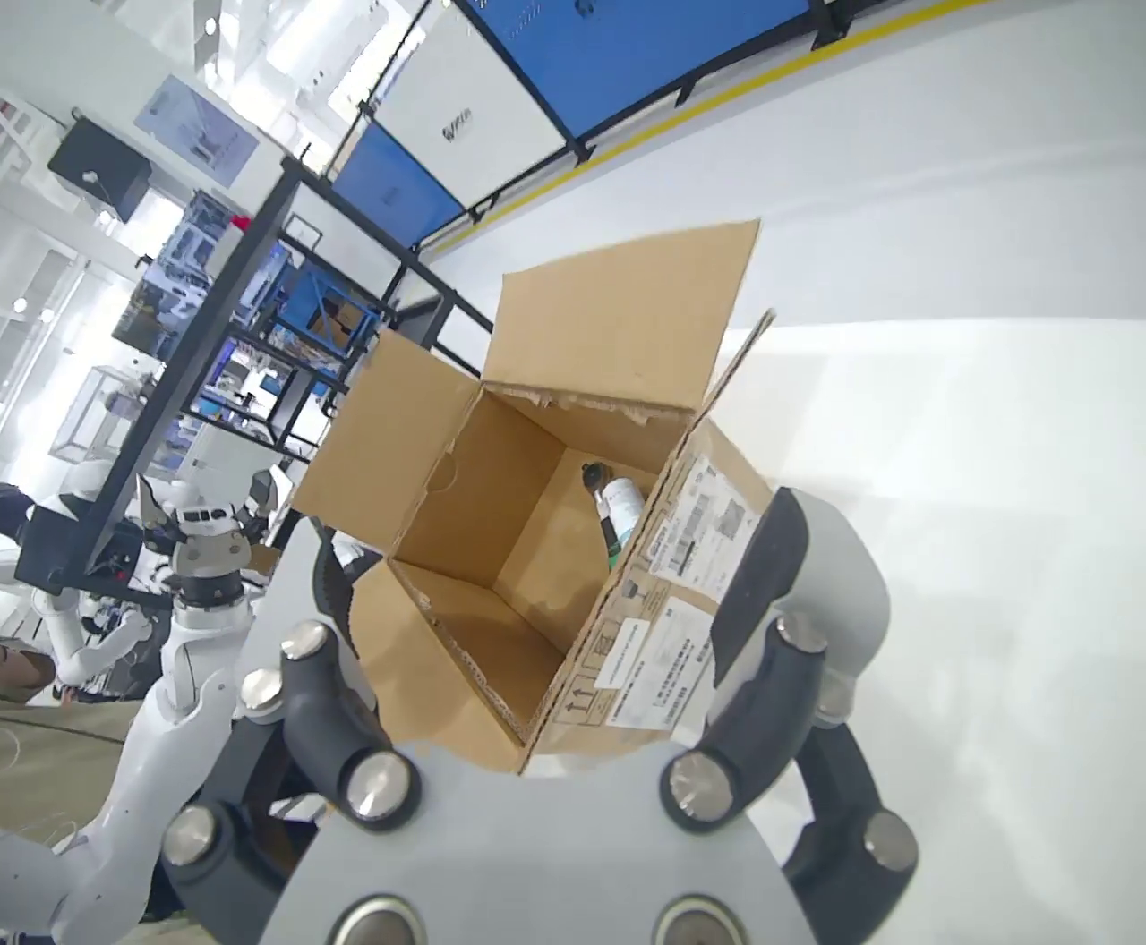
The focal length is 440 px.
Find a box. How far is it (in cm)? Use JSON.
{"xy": [499, 638], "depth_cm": 40.5}
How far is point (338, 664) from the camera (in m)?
0.077
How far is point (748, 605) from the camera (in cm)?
8.5
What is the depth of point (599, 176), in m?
2.460
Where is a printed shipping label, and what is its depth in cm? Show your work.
Position in the image: (666, 674)
Edge pixels: (638, 728), (698, 608)
Apparent span = √((698 − 638)² + (728 − 608)²) = 134 px
Actual span ≈ 9.2 cm
Distance from the camera = focal length × actual span ÷ apparent span = 440 × 9.2 ÷ 134 = 30.2 cm
